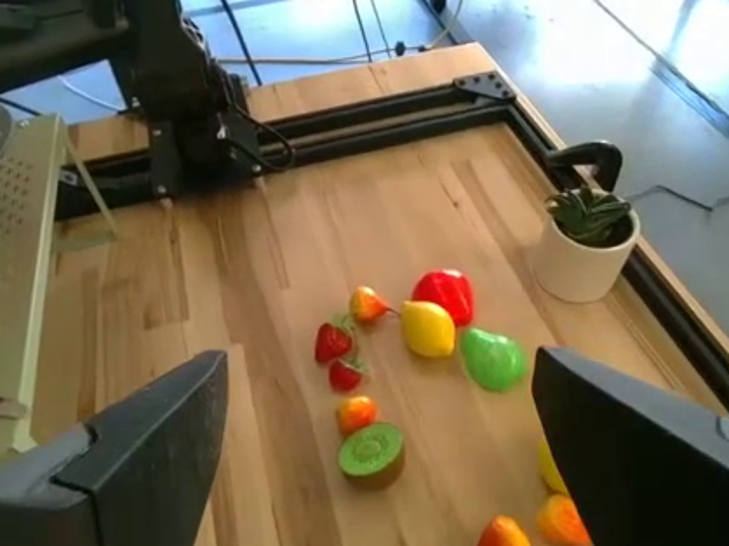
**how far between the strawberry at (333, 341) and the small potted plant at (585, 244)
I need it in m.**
~0.231 m

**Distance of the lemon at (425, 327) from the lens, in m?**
0.475 m from the camera.

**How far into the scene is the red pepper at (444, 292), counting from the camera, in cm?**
It's 50.6 cm away.

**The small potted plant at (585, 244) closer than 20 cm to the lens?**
No.

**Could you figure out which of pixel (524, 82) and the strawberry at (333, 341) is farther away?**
Probably pixel (524, 82).

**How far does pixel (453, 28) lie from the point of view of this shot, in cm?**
Estimated at 249.4 cm.

